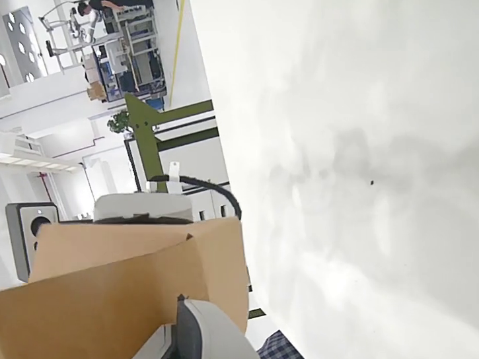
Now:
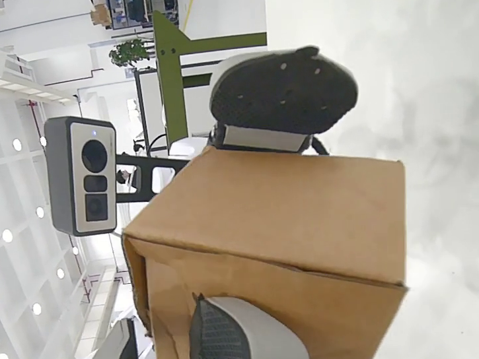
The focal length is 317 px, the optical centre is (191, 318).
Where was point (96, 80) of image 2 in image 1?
[98, 148]
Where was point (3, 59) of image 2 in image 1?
[13, 139]
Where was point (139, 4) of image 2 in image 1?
[129, 78]
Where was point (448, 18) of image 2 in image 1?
[309, 83]
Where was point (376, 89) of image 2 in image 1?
[283, 142]
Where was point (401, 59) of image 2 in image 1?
[291, 118]
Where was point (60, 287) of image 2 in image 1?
hidden
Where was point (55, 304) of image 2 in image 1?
hidden
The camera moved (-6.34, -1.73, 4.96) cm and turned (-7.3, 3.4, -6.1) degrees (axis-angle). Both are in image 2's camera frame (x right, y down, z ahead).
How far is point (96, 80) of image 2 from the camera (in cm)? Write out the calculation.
Same point in image 1: (98, 148)
Lens distortion: too large to triangulate
Depth by eye ≈ 548.9 cm
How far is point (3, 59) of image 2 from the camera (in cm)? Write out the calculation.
Same point in image 1: (13, 139)
Lens distortion: too large to triangulate
Depth by eye ≈ 407.4 cm
